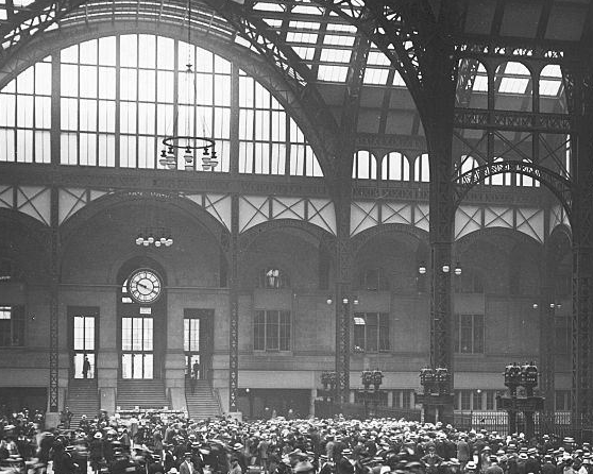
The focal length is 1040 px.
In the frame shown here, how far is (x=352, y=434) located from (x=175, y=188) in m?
22.4

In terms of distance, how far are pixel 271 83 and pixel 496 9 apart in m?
17.5

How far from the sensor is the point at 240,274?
54.7 metres

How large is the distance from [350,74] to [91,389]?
20.3 meters

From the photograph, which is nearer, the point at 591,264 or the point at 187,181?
the point at 591,264

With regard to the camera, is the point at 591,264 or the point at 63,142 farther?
the point at 63,142

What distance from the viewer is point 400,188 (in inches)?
2098

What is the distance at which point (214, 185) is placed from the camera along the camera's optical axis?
172ft

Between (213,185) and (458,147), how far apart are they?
12.6m

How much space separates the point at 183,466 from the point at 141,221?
3157cm

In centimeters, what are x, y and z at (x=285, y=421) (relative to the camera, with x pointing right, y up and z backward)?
(-43, -713, -3994)

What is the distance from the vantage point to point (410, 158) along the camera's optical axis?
178ft

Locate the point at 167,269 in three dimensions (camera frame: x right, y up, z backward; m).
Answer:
(-6.69, -1.70, -54.34)

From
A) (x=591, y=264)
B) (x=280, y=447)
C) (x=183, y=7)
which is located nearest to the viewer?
(x=280, y=447)

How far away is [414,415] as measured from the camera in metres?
42.6

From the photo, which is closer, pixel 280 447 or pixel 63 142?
pixel 280 447

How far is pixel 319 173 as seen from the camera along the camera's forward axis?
54.1 m

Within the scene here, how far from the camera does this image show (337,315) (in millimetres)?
50901

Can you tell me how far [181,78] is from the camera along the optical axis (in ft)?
173

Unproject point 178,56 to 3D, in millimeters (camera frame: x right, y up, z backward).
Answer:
(-5907, 9001, -52876)

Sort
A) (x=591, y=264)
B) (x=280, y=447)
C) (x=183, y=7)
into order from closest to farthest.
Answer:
(x=280, y=447) < (x=591, y=264) < (x=183, y=7)

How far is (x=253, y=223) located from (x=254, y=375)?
790cm

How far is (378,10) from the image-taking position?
35185 millimetres
